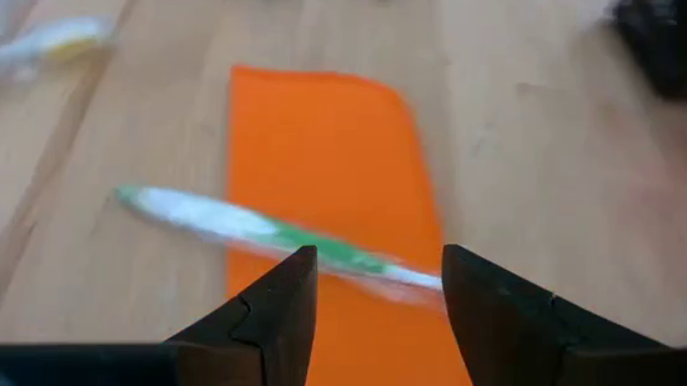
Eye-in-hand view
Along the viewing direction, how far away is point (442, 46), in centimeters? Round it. Point (442, 46) sits about 26 cm away.
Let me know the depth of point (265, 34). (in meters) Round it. 0.24 m or so.
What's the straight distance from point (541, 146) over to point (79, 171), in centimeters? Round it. Straight line: 24 cm.
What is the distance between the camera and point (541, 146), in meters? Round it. Roughly 0.24 m.
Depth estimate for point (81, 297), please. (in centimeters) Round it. 15 cm or so.
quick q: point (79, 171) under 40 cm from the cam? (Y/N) Y.
